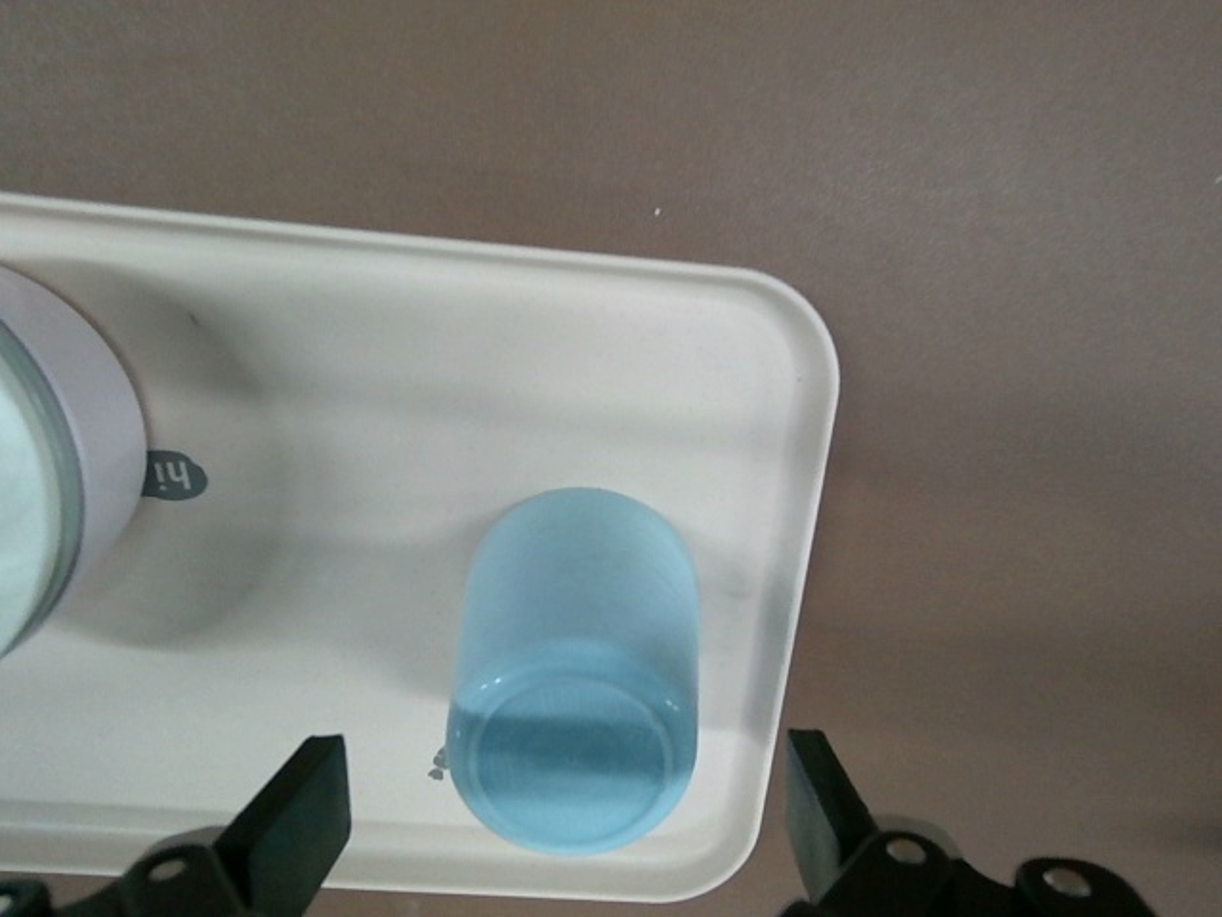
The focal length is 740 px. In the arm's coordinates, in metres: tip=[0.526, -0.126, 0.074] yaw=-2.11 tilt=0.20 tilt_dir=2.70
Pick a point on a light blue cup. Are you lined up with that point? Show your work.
Light blue cup: at (569, 736)
Going straight down, the gripper lands at: (570, 746)
Error right in the image ≈ 0.000 m
Error up in the image ≈ 0.009 m
Image right, in the arm's axes = (cos(yaw), sin(yaw)) = (cos(-2.11), sin(-2.11)) = (-0.513, -0.858)
Image up, in the arm's axes = (-sin(yaw), cos(yaw)) = (0.858, -0.513)
Move = error right * image right + error up * image up = 0.000 * (-0.513, -0.858) + 0.009 * (0.858, -0.513) = (0.008, -0.005) m
Target = tip + move = (0.526, -0.126) + (0.008, -0.005) = (0.534, -0.131) m
Distance to move = sqrt(0.008^2 + (-0.005)^2) = 0.009 m
Lined up (within 0.02 m)? 0.009 < 0.02, so yes
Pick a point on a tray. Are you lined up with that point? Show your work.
Tray: at (358, 392)
Going straight down, the gripper lands at: (570, 746)
Error right in the image ≈ -0.063 m
Error up in the image ≈ 0.067 m
Image right, in the arm's axes = (cos(yaw), sin(yaw)) = (cos(-2.11), sin(-2.11)) = (-0.513, -0.858)
Image up, in the arm's axes = (-sin(yaw), cos(yaw)) = (0.858, -0.513)
Move = error right * image right + error up * image up = -0.063 * (-0.513, -0.858) + 0.067 * (0.858, -0.513) = (0.090, 0.020) m
Target = tip + move = (0.526, -0.126) + (0.090, 0.020) = (0.616, -0.106) m
Distance to move = sqrt(0.090^2 + 0.020^2) = 0.092 m
Lined up (within 0.02 m)? 0.092 >= 0.02, so no
